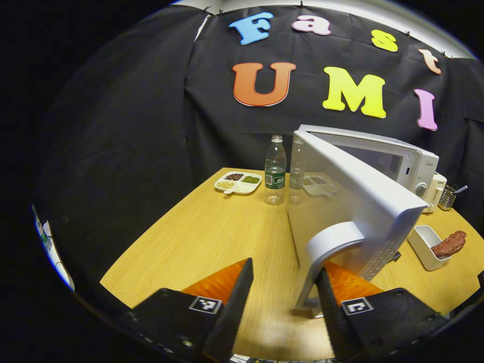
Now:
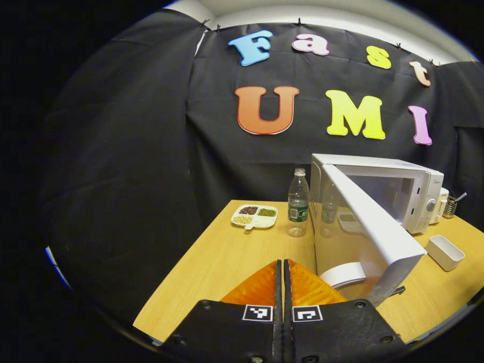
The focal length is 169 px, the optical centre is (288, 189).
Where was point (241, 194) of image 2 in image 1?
[233, 162]
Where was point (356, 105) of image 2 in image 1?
[356, 83]
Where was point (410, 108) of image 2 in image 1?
[416, 91]
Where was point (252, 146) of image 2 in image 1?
[245, 117]
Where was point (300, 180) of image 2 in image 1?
[277, 147]
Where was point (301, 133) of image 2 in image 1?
[296, 107]
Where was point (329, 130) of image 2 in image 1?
[325, 104]
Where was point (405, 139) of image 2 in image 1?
[407, 121]
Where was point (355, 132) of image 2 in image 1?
[353, 108]
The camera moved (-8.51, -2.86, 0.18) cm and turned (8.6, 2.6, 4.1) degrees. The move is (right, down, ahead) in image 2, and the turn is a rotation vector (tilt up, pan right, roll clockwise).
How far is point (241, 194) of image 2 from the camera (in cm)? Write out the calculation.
In image 1: (233, 162)
Lens distortion: too large to triangulate
Estimated depth ≈ 78.0 cm
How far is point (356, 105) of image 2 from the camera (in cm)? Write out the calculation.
In image 1: (356, 83)
Lens distortion: too large to triangulate
Estimated depth ≈ 72.0 cm
